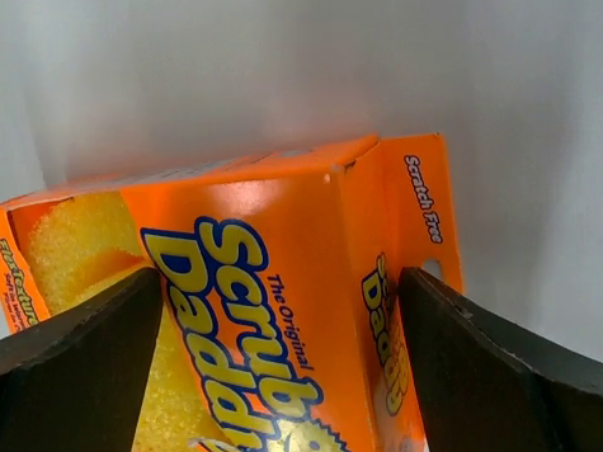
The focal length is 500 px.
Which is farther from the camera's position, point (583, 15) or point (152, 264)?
point (152, 264)

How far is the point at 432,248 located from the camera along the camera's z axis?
140mm

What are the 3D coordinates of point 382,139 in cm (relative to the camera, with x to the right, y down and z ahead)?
(2.3, -2.5, 14.0)

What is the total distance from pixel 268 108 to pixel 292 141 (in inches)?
0.50

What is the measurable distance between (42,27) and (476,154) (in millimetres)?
161

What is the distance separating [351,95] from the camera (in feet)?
0.468

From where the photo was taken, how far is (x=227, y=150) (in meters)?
0.165

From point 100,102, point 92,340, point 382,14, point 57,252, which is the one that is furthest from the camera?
point 100,102

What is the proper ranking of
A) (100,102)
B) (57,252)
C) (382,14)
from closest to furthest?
(382,14), (57,252), (100,102)

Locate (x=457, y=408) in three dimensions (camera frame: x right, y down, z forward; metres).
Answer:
(0.031, 0.036, 0.101)

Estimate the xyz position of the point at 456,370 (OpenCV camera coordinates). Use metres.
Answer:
(0.031, 0.029, 0.101)

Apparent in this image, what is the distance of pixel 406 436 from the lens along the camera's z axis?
144 mm

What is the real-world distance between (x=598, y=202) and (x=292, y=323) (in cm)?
8.3

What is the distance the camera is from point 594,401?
5.5cm

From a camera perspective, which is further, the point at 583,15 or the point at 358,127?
the point at 358,127

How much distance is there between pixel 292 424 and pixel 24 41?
17.0 centimetres

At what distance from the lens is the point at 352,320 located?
0.391 ft

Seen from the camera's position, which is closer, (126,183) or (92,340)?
(92,340)

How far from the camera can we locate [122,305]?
4.51 inches

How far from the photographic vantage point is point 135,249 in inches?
5.59

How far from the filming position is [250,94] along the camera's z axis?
15.5 centimetres

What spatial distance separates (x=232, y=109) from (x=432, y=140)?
65 millimetres

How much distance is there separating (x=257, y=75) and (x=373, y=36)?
0.125 feet
